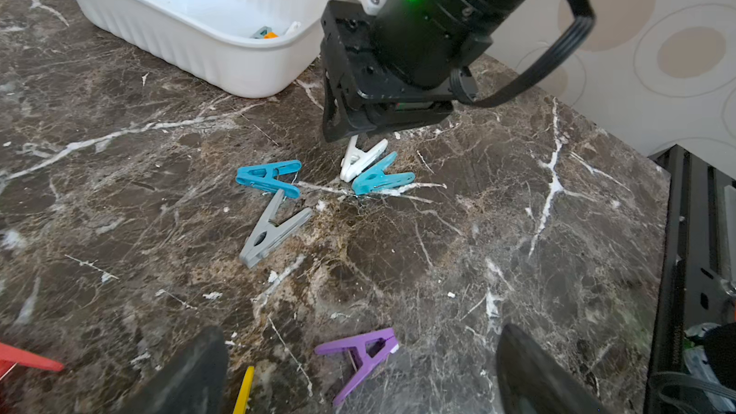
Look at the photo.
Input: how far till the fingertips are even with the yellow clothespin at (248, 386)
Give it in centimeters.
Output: 3.0 cm
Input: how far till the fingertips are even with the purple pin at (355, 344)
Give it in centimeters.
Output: 5.5 cm
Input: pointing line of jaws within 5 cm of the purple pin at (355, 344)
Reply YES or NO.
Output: NO
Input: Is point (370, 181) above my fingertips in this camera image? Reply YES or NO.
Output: YES
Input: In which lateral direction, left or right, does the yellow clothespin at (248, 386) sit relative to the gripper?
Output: Left
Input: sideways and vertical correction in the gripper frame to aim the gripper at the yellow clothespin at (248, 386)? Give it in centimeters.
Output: Left: 5.6 cm; down: 7.3 cm
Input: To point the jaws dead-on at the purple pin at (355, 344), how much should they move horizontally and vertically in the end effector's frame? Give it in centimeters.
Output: Left: 0.2 cm; down: 7.9 cm
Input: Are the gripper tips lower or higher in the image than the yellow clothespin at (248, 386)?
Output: Higher
